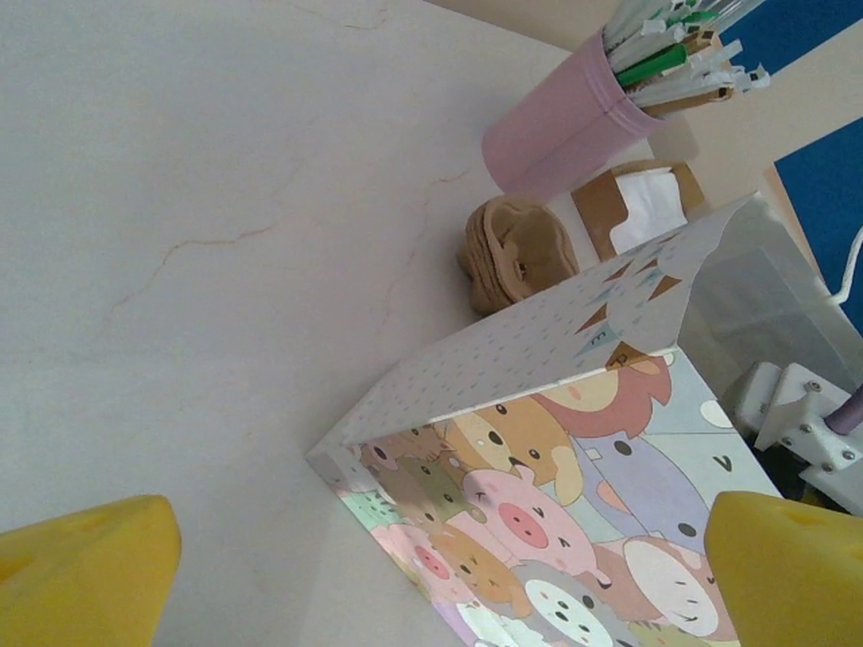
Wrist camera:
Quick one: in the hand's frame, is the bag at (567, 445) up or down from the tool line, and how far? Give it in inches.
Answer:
down 1.9 in
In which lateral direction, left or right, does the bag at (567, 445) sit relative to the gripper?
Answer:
right
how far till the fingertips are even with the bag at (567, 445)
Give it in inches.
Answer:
3.2 in
